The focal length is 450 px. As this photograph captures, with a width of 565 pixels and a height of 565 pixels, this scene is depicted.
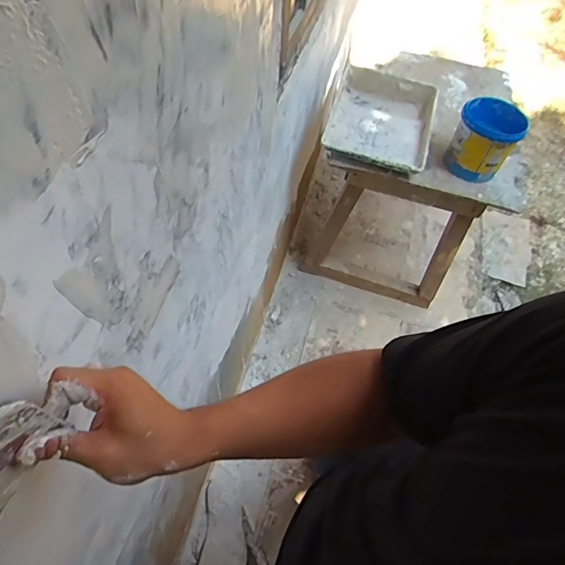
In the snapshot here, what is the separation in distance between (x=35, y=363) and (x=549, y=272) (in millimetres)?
2150

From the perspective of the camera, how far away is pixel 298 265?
5.561 ft

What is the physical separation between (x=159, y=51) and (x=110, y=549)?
1.996 ft

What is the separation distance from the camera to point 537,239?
2.120m

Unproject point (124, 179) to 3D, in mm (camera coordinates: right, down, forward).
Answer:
(-137, -89, 394)

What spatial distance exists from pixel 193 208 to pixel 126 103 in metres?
0.230

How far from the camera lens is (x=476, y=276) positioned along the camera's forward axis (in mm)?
1790

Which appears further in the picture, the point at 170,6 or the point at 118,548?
the point at 118,548

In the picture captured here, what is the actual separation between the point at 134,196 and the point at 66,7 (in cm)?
17.0

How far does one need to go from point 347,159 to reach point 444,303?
2.341ft

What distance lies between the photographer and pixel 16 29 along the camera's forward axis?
9.33 inches

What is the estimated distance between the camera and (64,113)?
293mm

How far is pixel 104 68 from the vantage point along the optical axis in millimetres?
321

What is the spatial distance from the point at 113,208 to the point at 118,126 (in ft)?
0.223

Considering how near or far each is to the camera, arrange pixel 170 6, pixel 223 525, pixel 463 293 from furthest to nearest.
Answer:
pixel 463 293 > pixel 223 525 > pixel 170 6

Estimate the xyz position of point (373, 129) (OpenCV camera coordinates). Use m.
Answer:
(0.256, -0.431, 1.279)

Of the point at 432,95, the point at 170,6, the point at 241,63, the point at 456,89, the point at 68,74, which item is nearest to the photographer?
the point at 68,74

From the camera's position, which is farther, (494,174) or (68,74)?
(494,174)

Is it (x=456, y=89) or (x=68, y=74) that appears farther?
(x=456, y=89)

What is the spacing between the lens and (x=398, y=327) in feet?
5.118

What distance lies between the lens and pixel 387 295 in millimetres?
1627

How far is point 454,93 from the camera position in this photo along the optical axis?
1.499 meters

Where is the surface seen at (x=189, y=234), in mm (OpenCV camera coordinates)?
(-122, -63, 595)
